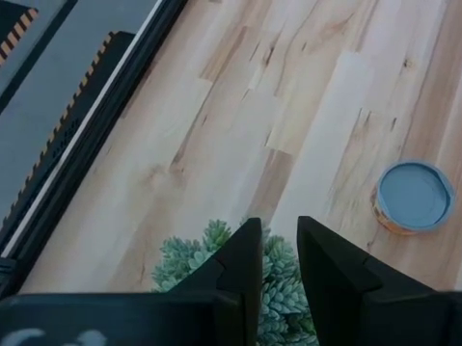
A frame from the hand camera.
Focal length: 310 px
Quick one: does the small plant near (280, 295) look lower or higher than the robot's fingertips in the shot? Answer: Lower.
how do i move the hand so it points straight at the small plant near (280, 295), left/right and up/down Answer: Right: 0.8 centimeters; down: 7.6 centimeters.
